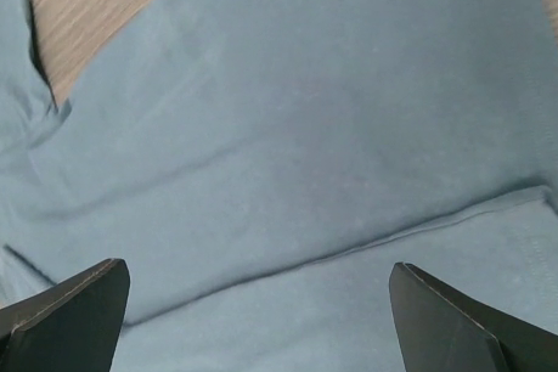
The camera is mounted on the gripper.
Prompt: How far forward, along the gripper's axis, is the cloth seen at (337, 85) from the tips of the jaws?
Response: 14.7 cm

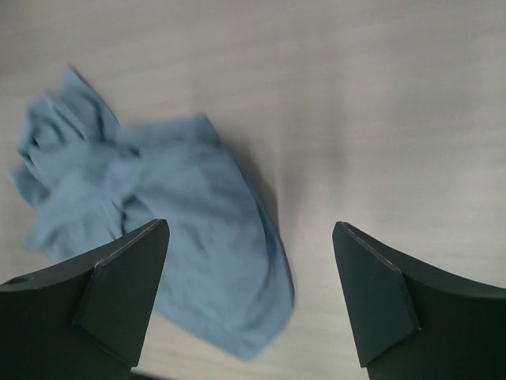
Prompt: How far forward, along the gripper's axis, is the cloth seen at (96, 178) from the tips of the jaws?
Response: 13.6 cm

